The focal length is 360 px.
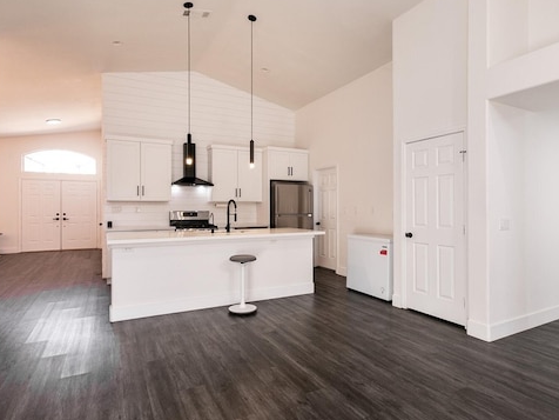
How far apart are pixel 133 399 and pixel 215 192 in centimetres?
467

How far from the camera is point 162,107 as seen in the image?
672 cm

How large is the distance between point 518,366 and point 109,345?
11.5 feet

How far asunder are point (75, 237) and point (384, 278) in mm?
9284

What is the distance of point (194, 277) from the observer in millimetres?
4403

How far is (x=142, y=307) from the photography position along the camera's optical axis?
13.6 ft

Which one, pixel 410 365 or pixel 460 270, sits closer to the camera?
pixel 410 365

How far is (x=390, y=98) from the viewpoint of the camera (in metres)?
5.33

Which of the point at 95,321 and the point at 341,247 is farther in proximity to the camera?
the point at 341,247

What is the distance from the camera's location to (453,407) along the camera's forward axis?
2.24 m

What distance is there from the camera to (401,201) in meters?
4.33

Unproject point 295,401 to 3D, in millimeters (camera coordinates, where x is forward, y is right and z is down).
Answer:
(2345, 106, 1246)

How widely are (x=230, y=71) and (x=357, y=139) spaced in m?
2.65

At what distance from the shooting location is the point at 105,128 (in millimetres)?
6288

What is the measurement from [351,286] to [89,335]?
11.2 feet

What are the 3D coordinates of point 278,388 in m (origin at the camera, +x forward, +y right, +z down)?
(2.51, 0.00, 1.24)

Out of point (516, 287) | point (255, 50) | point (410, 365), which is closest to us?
point (410, 365)

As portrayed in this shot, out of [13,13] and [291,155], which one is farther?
[291,155]

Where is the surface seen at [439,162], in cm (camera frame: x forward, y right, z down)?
(391, 177, -52)

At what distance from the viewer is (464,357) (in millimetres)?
2999

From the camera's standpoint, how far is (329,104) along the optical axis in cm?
675

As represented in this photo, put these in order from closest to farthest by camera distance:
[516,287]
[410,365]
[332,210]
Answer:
[410,365], [516,287], [332,210]

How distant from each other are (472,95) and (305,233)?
2584mm
